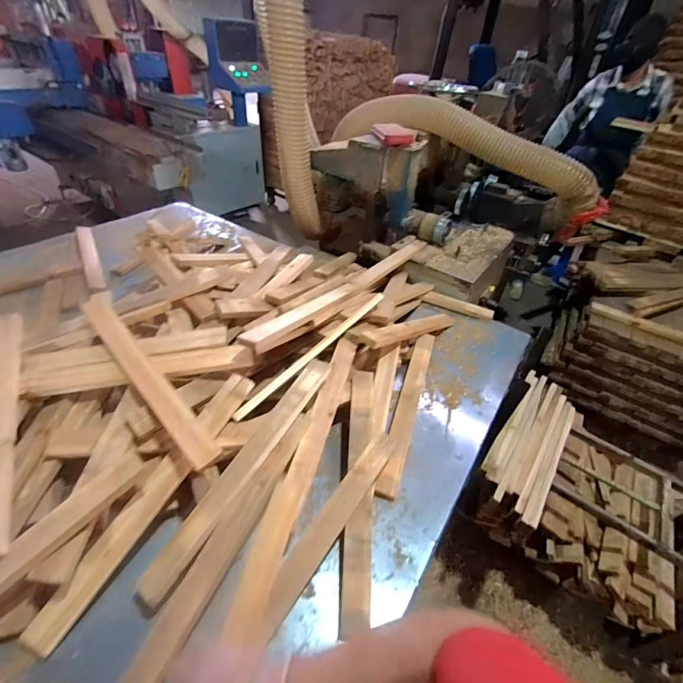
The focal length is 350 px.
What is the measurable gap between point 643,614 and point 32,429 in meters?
1.588

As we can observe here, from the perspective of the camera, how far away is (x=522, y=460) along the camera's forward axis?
1.047m

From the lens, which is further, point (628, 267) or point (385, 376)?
point (628, 267)

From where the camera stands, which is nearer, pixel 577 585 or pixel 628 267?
pixel 577 585

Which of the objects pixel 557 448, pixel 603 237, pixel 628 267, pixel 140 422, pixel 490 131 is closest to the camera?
pixel 140 422

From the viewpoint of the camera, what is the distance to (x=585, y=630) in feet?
4.032

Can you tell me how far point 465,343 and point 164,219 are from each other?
1476mm

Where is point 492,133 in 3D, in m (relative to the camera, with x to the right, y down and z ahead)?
(0.668, -0.920, 1.553)

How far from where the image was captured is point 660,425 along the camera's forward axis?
5.507 feet

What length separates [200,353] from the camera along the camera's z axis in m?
0.762

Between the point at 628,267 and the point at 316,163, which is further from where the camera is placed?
the point at 628,267

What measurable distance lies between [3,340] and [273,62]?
46.48 inches

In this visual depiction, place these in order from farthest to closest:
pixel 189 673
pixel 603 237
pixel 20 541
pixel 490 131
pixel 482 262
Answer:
pixel 603 237 → pixel 490 131 → pixel 482 262 → pixel 20 541 → pixel 189 673

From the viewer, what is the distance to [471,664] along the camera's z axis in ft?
0.866

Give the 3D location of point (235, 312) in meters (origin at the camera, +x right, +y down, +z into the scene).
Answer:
(-0.259, -0.070, 0.858)

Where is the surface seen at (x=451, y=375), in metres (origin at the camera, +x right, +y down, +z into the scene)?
(0.338, 0.104, 1.075)

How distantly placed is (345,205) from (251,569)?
5.254ft

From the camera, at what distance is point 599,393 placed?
174.5 centimetres

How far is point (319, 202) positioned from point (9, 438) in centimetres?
143.4

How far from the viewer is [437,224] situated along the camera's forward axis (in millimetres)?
1428

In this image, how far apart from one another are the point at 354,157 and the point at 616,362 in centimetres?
147.8

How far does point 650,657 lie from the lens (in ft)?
3.619

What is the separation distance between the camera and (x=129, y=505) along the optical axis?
0.610m
